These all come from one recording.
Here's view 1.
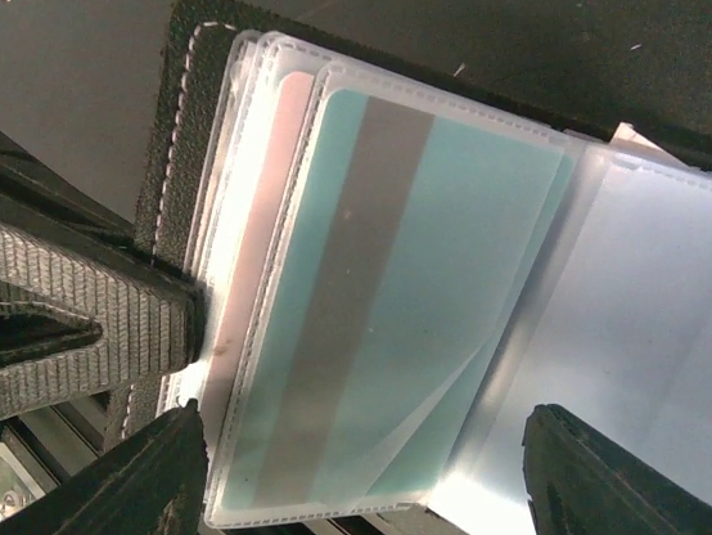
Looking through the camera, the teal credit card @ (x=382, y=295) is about 97 mm away.
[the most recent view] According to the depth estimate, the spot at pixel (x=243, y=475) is 98 mm from the camera.
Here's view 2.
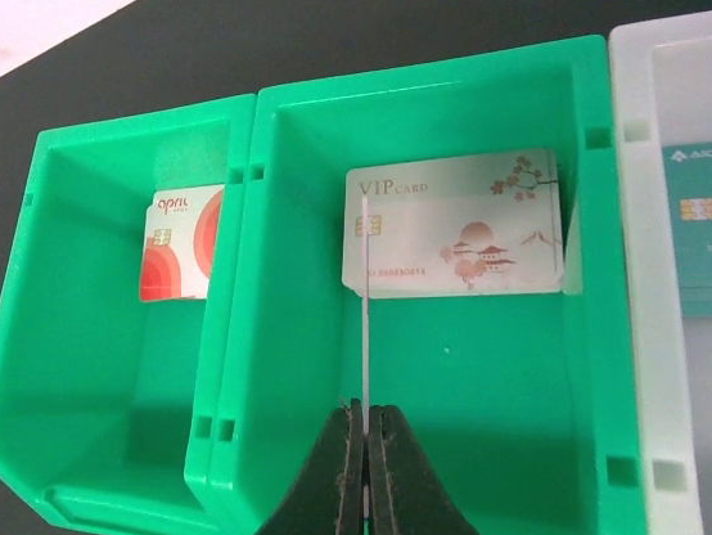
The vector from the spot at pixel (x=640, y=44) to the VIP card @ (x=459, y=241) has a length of 90 mm.
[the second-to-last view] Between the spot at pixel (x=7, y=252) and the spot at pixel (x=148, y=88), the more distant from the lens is the spot at pixel (x=148, y=88).
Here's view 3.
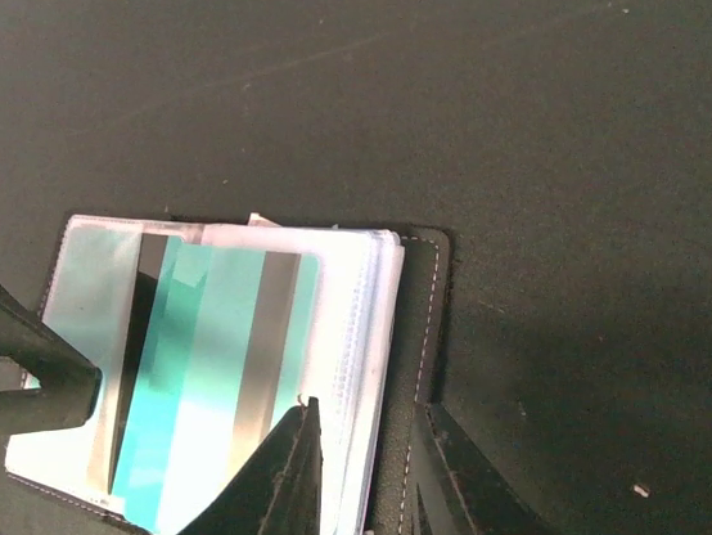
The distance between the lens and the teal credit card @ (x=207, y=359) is 147 mm.
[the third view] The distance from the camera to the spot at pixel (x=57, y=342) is 131 mm.
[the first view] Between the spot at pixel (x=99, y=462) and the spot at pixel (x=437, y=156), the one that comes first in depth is the spot at pixel (x=99, y=462).
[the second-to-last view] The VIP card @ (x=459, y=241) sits 203 mm from the camera.
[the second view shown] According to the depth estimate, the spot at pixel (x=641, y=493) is 119 mm from the camera.
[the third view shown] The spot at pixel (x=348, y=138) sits 158 mm from the camera.
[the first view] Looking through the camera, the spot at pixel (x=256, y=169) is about 79 mm away.
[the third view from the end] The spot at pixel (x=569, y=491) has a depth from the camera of 76 mm.
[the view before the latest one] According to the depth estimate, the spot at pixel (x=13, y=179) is 360 mm from the camera.
